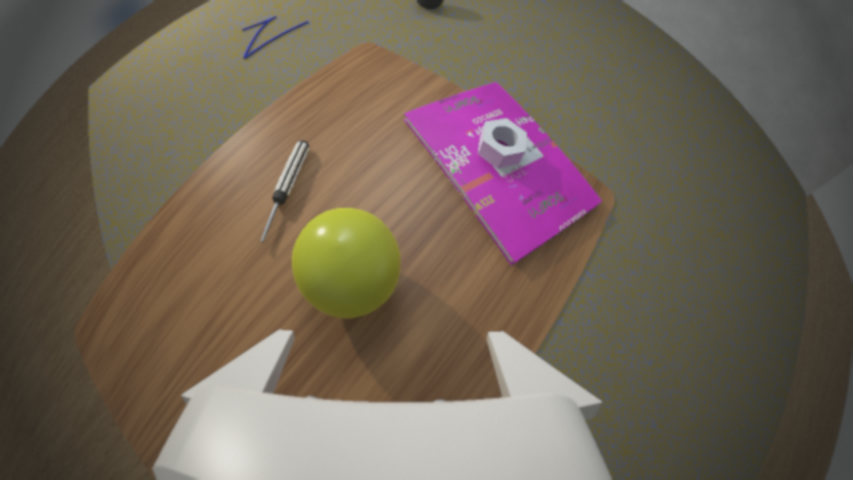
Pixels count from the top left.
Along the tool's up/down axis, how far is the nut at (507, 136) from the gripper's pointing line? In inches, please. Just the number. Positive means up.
+2.7
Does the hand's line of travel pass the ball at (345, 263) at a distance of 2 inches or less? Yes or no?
yes
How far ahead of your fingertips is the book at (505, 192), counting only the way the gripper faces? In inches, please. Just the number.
6.0
